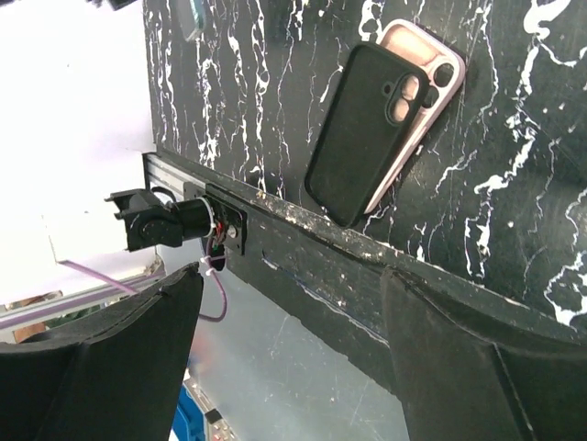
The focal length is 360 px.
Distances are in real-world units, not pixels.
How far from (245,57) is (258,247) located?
24.6 cm

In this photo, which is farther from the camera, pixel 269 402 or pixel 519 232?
pixel 269 402

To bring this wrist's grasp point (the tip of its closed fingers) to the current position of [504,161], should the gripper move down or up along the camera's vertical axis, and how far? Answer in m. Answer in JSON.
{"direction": "up", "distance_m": 0.062}

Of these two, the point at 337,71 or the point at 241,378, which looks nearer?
the point at 337,71

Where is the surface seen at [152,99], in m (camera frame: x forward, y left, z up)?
(0.697, 0.276, 0.242)

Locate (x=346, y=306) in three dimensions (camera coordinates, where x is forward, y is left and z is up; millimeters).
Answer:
(391, -57, -89)

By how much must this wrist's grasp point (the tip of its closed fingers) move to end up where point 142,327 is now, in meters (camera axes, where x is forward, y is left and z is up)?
(-0.058, 0.037, -0.006)

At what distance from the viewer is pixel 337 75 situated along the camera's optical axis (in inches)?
13.13

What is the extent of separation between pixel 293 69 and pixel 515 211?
0.254m

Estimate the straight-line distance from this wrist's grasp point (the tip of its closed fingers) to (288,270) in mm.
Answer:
315

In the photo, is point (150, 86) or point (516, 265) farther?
point (150, 86)

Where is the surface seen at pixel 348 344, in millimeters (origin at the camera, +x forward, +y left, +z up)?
(396, -60, -132)

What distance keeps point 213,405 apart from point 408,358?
797 millimetres

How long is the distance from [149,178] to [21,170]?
0.767 feet

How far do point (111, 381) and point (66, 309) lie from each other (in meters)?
0.816

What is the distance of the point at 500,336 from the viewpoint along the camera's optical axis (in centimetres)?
7.5

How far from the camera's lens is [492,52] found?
0.230 meters

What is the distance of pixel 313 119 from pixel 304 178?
0.062 metres

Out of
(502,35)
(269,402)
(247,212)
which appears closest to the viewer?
(502,35)

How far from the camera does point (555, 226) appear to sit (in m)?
0.223

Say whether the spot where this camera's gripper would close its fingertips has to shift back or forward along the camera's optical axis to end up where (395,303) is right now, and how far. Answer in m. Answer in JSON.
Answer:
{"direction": "back", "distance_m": 0.025}

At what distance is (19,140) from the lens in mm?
638

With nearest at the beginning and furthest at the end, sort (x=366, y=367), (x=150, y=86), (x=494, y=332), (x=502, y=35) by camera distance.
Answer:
(x=494, y=332) < (x=502, y=35) < (x=366, y=367) < (x=150, y=86)

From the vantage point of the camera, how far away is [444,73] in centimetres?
25.4

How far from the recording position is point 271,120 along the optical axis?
423 mm

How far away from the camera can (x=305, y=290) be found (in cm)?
43.3

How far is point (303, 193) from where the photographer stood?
15.96 inches
